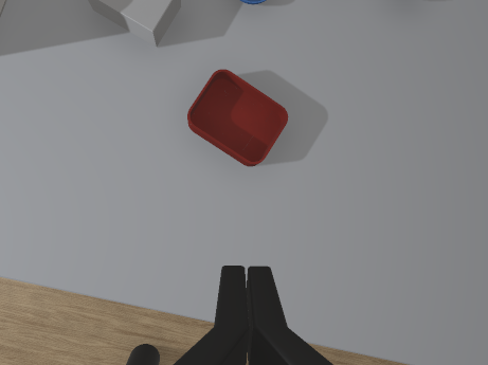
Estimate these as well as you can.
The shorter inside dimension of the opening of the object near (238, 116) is 0.070 m.
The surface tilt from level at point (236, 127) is 0 degrees.
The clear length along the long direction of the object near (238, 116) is 0.093 m.
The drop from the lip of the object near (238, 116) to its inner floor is 0.021 m.
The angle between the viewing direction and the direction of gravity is 9 degrees.
